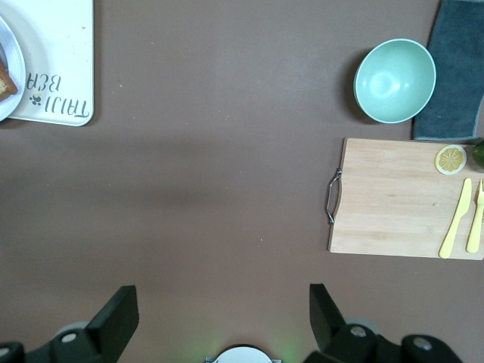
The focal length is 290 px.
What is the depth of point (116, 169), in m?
0.57
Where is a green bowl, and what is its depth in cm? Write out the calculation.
Position in the image: (394, 85)
Opposite edges: (368, 54), (422, 108)
Size in pixels = sqrt((422 - 368)^2 + (108 - 54)^2) = 76 px
Actual size: about 13.1 cm
Distance = focal length * actual size / size in pixels = 290 * 13.1 / 76 = 50.0 cm
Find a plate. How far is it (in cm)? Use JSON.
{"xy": [17, 60], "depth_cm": 51.2}
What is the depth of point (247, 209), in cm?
58.9
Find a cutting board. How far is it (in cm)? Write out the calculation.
Position in the image: (395, 206)
Opposite edges: (406, 256), (411, 141)
Size in pixels = sqrt((411 - 406)^2 + (256 - 141)^2) = 115 px
Actual size: about 24.1 cm
Distance = focal length * actual size / size in pixels = 290 * 24.1 / 115 = 60.8 cm
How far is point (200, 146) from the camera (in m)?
0.56
